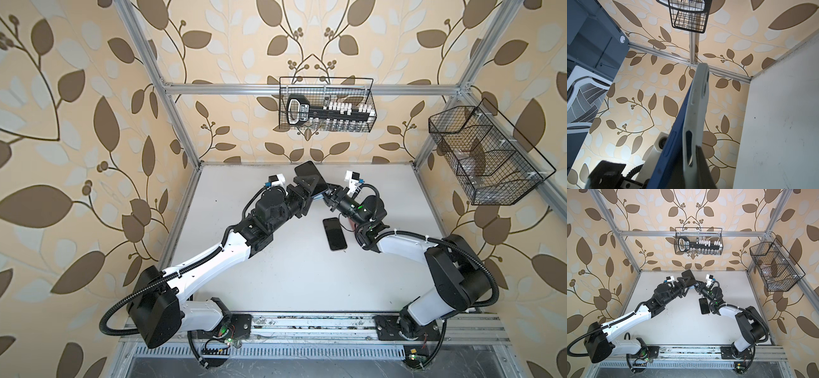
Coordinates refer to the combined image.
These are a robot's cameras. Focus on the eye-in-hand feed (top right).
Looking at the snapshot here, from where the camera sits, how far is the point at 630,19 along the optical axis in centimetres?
58.1

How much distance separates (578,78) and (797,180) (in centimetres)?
228.8

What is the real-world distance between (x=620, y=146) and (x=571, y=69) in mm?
1675

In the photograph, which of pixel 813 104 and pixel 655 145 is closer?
pixel 655 145

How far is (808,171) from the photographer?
0.859 ft

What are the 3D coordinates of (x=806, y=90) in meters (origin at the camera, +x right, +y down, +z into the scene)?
(0.332, -0.011, 0.321)

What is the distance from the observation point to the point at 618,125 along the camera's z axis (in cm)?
69.3

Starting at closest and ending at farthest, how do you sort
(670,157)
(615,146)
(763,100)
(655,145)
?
(670,157), (655,145), (763,100), (615,146)

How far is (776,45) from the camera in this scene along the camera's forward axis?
461 mm

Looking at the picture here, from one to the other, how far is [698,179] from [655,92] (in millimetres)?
743

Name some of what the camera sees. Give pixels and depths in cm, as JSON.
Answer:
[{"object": "phone case", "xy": [697, 106], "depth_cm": 8.5}]

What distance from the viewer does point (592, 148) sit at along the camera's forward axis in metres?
0.66

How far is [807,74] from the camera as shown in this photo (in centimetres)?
33.0

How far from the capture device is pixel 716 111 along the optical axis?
73.0 centimetres

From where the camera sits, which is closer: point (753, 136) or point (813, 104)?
point (813, 104)

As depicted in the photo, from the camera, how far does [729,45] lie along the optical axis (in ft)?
1.77

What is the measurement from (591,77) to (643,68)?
1.47 meters

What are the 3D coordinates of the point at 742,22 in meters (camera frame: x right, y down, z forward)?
(0.192, -0.263, 0.413)
